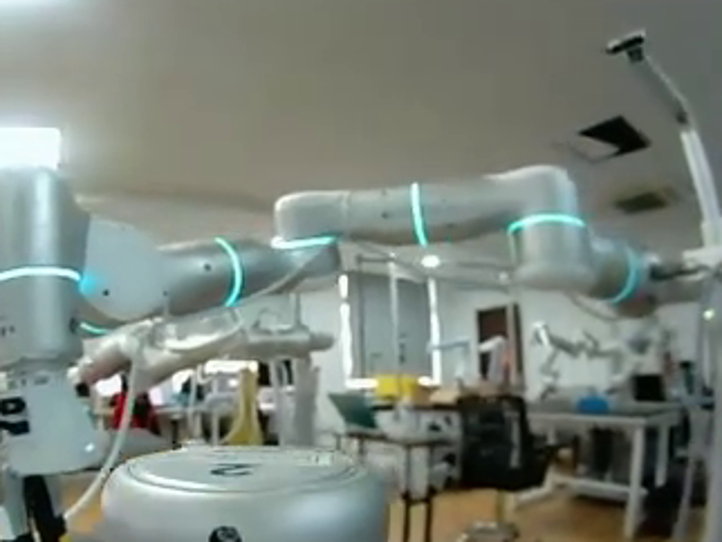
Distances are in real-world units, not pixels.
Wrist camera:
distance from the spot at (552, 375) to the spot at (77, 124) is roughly 12.6 ft
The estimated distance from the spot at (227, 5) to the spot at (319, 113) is 3.7 ft.
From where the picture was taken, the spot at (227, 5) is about 6.2 ft away.
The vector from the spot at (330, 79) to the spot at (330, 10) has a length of 1.9 ft.
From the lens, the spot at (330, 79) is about 8.5 ft away.
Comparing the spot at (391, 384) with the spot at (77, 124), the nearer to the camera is the spot at (77, 124).
